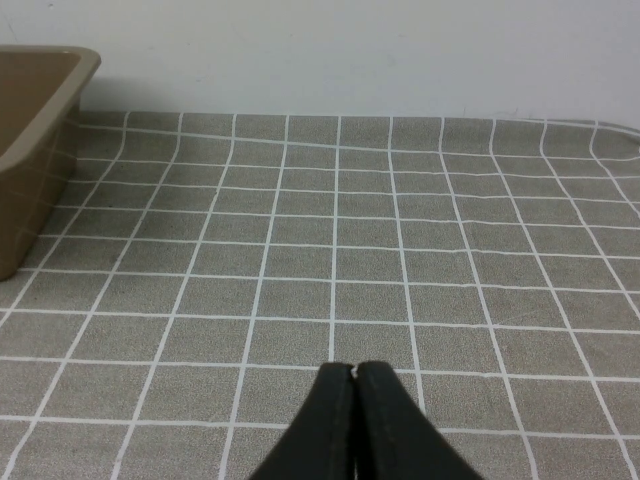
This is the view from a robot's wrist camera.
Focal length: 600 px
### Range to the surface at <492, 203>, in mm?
About 504 mm.

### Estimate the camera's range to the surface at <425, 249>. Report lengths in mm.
About 444 mm.

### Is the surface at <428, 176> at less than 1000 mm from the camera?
Yes.

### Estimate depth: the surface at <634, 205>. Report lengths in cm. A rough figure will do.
About 50 cm.

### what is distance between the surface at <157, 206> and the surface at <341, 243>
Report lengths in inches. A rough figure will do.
About 6 in.

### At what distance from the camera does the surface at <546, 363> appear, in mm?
About 347 mm.

